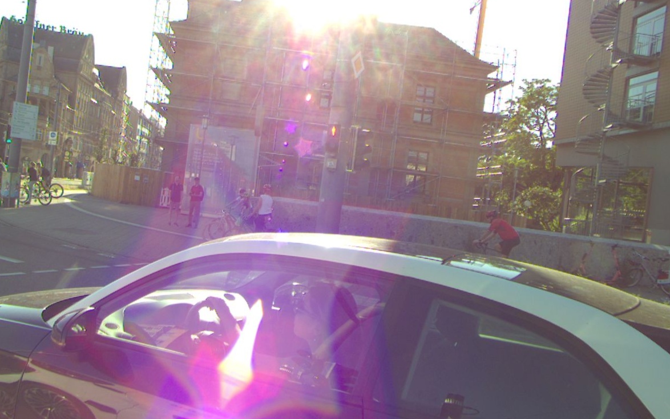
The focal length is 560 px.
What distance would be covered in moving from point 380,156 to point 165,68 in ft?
47.5

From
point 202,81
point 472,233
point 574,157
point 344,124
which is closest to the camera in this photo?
point 344,124

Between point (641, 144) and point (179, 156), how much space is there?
27.6m

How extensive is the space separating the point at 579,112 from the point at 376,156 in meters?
15.4

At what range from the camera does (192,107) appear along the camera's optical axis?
33.6 m

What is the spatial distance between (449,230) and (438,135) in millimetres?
19091

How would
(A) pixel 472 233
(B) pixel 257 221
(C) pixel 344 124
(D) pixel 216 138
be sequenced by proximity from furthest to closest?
(D) pixel 216 138 → (A) pixel 472 233 → (B) pixel 257 221 → (C) pixel 344 124

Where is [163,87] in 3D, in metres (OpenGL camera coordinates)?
(-11.90, 8.17, -37.85)

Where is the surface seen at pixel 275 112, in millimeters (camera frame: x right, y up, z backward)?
(-3744, 5859, -35112)

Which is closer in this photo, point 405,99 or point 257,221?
point 257,221

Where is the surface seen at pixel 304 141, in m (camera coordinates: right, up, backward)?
(-1.94, 4.02, -34.54)

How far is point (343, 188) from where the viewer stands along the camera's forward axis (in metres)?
11.2

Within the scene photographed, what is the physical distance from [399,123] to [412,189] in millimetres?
4256

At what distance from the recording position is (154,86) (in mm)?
32876

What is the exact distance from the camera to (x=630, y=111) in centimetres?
3375

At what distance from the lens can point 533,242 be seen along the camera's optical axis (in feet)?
60.9

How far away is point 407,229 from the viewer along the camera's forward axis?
1851cm

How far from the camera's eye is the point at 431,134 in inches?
1443

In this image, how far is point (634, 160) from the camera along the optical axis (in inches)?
1409

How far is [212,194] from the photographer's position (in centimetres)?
2596

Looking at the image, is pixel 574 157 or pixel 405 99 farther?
pixel 574 157

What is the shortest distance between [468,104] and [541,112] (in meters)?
30.9

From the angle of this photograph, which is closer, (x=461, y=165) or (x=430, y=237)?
(x=430, y=237)
